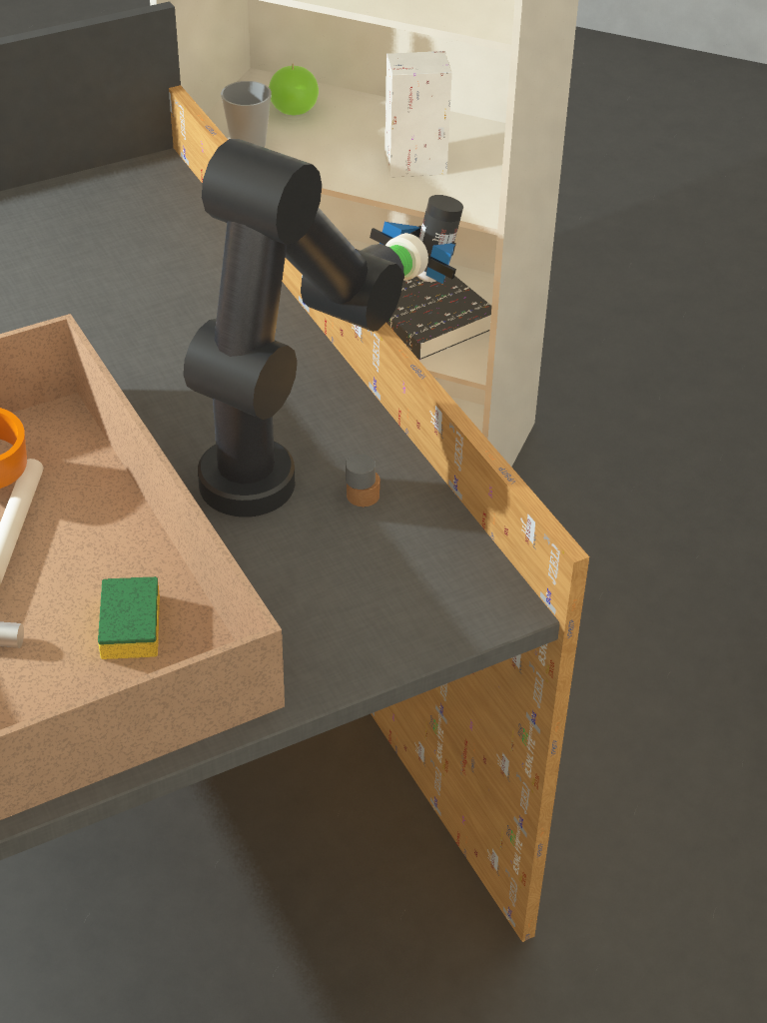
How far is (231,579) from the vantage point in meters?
1.722

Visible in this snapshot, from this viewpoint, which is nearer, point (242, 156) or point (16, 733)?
point (16, 733)

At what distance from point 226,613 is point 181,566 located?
0.114 m

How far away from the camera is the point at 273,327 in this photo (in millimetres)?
1811

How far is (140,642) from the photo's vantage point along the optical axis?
1750 mm

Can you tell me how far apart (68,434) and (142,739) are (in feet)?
1.748

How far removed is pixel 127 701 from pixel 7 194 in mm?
1115

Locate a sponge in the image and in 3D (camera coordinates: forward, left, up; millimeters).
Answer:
(129, 617), at (1769, 276, -115)

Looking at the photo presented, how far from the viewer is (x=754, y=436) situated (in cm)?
304.3

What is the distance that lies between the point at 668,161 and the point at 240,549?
2.198 m

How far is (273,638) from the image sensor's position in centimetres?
164.5

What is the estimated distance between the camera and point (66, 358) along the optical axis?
205.3 cm

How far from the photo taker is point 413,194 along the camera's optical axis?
2509mm

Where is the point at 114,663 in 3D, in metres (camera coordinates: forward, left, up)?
(1.761, 0.291, -0.165)

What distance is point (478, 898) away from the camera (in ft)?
7.547

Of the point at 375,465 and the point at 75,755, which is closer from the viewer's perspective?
the point at 75,755

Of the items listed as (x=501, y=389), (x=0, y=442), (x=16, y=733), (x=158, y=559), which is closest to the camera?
(x=16, y=733)

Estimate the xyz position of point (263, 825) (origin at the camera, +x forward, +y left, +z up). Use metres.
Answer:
(2.385, 0.176, -0.460)
